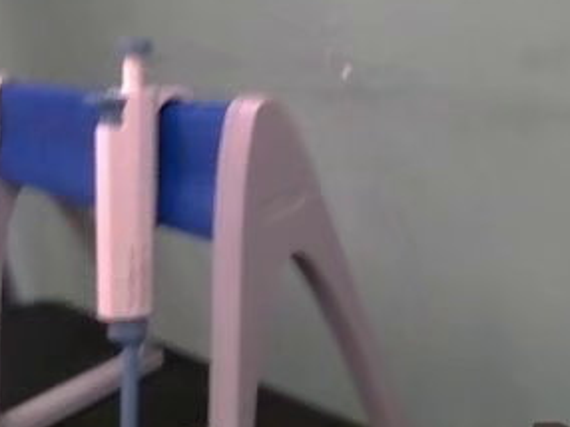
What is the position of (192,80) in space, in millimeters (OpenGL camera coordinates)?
(-117, 170, -1002)

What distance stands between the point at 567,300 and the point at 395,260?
201 millimetres

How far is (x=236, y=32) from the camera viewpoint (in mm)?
912

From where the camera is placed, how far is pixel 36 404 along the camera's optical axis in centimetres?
63.8

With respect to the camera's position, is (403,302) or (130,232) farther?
(403,302)

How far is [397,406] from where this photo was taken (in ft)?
1.589

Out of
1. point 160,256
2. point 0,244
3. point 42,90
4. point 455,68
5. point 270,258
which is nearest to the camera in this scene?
point 270,258

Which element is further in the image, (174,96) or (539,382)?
(539,382)

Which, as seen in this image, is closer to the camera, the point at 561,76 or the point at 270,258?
the point at 270,258

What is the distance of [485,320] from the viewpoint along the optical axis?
803mm

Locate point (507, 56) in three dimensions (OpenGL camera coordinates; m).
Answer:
(0.196, 0.138, -0.676)

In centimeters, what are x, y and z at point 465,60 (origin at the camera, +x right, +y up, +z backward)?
(16.6, 14.0, -70.8)

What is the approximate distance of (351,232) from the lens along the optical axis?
0.896 meters

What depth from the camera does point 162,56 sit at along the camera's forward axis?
1.029 metres

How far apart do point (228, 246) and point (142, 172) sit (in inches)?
2.62

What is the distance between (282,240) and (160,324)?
0.937m

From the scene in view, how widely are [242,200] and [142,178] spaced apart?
6.8cm

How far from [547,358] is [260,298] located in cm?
47.7

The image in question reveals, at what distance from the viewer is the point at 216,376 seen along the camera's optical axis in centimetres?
39.3

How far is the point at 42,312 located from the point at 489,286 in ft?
1.511

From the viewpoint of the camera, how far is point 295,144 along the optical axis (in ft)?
1.262

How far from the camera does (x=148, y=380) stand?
680 millimetres

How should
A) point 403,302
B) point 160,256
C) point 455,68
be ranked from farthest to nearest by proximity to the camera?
1. point 160,256
2. point 403,302
3. point 455,68
